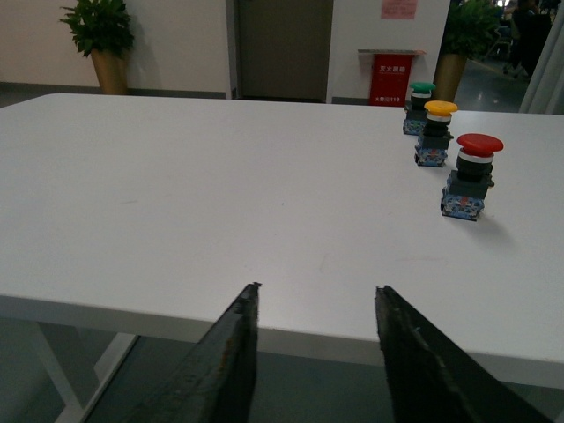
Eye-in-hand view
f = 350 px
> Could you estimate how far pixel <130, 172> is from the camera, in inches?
16.9 in
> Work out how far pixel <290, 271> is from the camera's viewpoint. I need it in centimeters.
26.9 cm
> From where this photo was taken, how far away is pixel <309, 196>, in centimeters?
37.5 cm
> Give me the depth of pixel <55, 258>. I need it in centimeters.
28.2 cm
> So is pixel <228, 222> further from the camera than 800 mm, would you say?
no
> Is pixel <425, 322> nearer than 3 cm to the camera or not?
no
